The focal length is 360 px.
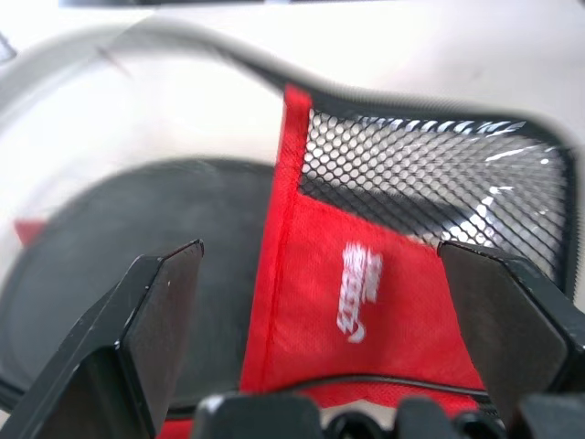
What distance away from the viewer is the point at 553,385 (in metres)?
0.06

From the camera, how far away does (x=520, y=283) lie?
70mm

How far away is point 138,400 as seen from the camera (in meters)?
0.06

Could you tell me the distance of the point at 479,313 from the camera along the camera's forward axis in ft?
0.27

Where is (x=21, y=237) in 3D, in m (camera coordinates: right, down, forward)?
(-0.182, 0.010, 0.243)

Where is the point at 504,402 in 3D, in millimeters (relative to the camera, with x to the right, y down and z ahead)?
(43, 37, 73)

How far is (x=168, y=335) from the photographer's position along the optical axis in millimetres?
76

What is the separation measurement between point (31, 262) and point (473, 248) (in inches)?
9.67

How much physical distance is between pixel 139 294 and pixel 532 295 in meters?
0.07

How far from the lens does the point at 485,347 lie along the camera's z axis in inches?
3.15

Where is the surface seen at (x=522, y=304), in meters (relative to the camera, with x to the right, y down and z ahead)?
(0.044, 0.015, 0.068)

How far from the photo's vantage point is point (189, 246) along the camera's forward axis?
97 millimetres

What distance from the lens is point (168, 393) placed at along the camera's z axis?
0.07 metres

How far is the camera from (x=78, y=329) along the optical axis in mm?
62
